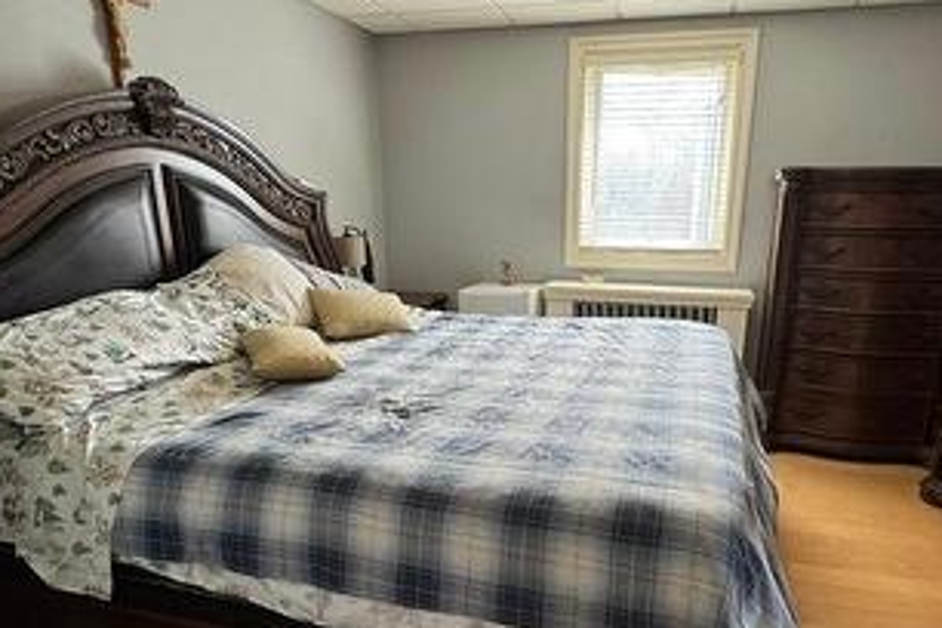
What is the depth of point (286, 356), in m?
2.03
